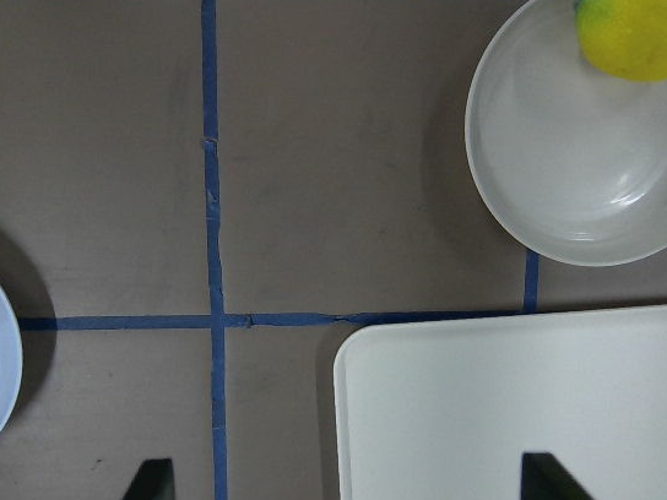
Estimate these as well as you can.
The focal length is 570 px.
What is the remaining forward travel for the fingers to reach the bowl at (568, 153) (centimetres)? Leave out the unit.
27.3
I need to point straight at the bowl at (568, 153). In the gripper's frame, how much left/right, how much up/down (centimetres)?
right: 18.3; up: 10.8
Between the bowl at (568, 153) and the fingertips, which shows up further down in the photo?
the fingertips
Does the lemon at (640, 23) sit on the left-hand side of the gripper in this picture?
nope
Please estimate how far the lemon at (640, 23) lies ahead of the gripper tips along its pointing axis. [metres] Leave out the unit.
0.214
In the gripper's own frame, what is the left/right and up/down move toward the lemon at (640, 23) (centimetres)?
right: 19.8; up: 18.4
